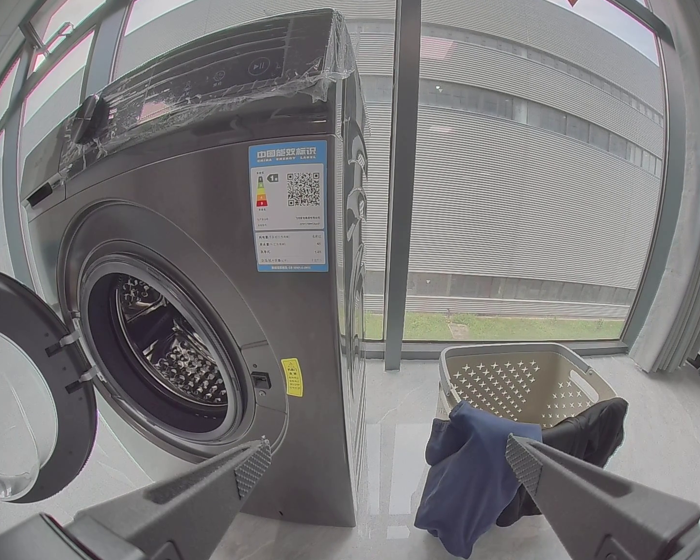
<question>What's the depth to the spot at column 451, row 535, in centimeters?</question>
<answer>Its depth is about 29.3cm.</answer>
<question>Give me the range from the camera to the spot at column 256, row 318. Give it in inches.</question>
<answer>Close to 9.9in.</answer>
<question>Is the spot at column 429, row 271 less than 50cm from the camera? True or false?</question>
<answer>False.</answer>
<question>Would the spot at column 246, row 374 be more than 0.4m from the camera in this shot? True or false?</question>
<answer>False.</answer>
